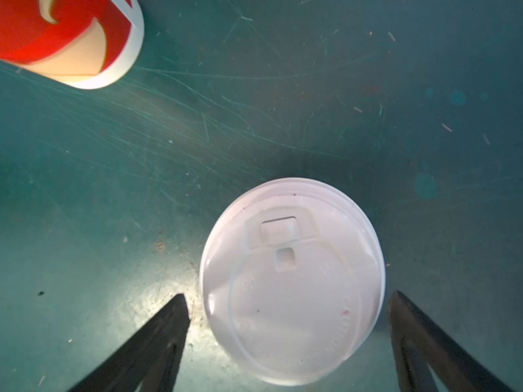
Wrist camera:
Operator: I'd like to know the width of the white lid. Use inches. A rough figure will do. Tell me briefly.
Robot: The white lid measures 3 inches across.
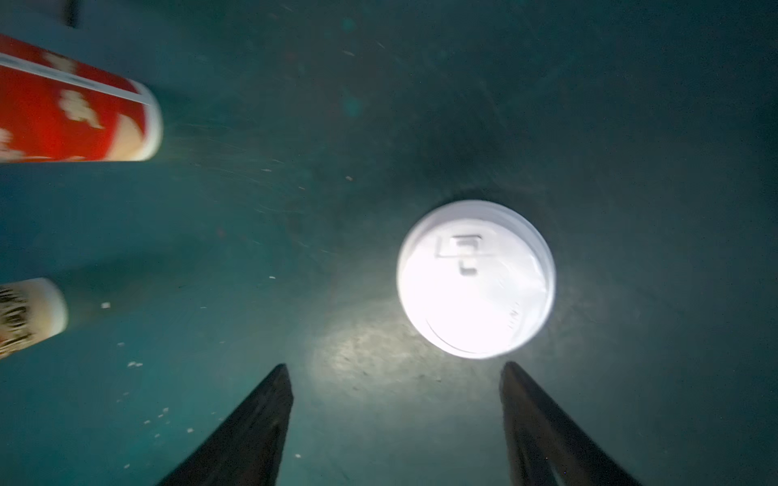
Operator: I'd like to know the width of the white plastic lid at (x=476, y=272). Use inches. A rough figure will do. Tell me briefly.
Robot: The white plastic lid at (x=476, y=272) measures 4 inches across.
